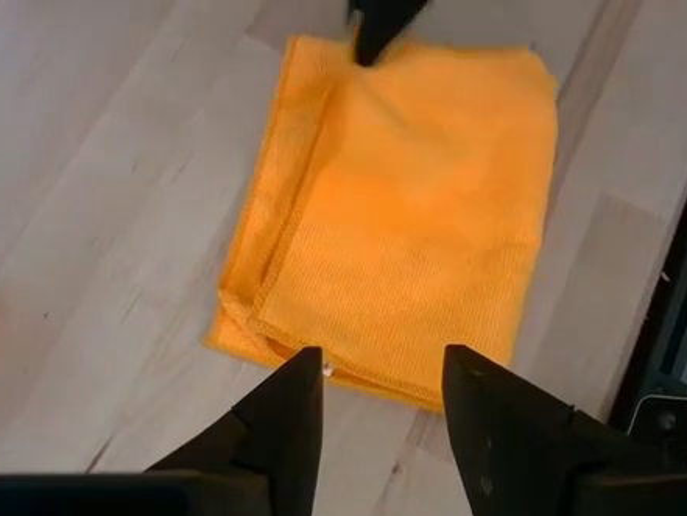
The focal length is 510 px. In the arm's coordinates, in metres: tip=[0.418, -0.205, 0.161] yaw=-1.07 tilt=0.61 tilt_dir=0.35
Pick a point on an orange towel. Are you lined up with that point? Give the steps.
Orange towel: pixel (382, 256)
Where the gripper would land if it went straight down: (321, 400)
Offset right in the image ≈ 0.032 m
Offset up in the image ≈ 0.077 m
Image right, in the arm's axes = (cos(yaw), sin(yaw)) = (cos(-1.07), sin(-1.07)) = (0.480, -0.877)
Image up, in the arm's axes = (-sin(yaw), cos(yaw)) = (0.877, 0.480)
Move = offset right × image right + offset up × image up = 0.032 × (0.480, -0.877) + 0.077 × (0.877, 0.480) = (0.083, 0.009) m
Goal = tip + move = (0.418, -0.205) + (0.083, 0.009) = (0.501, -0.196) m
Distance to move = √(0.083² + 0.009²) = 0.083 m
Lined up (within 0.02 m)? 0.083 ≥ 0.02, so no
